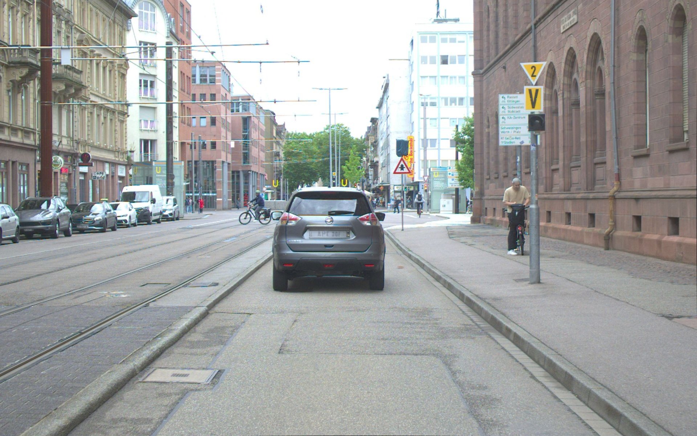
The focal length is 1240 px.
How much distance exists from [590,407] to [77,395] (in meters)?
3.79

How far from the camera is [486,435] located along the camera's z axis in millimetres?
8018

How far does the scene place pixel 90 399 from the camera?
8.83 metres

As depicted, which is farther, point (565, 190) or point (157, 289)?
point (565, 190)

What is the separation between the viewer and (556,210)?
134 feet

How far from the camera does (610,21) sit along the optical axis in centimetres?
3241

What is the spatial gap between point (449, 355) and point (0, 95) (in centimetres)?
4981

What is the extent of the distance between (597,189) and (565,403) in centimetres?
2564

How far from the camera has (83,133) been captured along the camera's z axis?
76524 millimetres

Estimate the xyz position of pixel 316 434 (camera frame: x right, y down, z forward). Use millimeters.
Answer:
(-195, 1427, 8096)

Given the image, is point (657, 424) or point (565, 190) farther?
point (565, 190)

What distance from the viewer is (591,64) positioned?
115 feet

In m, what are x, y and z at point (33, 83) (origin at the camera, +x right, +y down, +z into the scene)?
(-16.11, -6.65, 64.17)

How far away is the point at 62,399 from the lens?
877cm

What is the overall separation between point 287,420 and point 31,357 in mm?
3533

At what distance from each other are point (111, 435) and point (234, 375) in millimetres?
2650

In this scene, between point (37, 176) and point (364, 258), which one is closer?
point (364, 258)

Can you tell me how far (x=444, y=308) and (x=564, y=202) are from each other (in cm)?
2225

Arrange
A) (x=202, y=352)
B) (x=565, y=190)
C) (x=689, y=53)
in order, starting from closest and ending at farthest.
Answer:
(x=202, y=352) < (x=689, y=53) < (x=565, y=190)

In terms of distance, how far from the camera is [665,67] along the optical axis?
87.7 feet

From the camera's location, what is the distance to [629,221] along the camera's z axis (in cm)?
2981

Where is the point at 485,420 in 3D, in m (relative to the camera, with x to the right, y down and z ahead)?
(0.96, 1.41, 8.56)

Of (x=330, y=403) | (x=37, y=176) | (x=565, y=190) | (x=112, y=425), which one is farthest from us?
(x=37, y=176)
